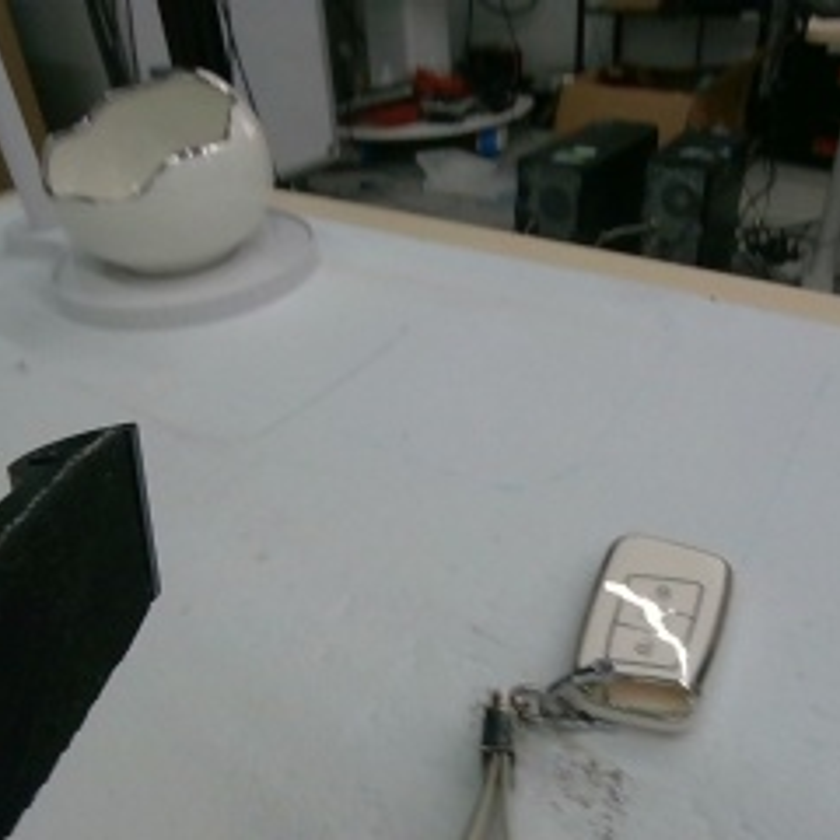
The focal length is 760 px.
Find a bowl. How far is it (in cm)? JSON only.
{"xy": [166, 229], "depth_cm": 42.9}
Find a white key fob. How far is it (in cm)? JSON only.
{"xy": [656, 621], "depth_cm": 22.3}
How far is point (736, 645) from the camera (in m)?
0.230
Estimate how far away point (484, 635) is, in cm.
24.0
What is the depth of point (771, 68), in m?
2.520
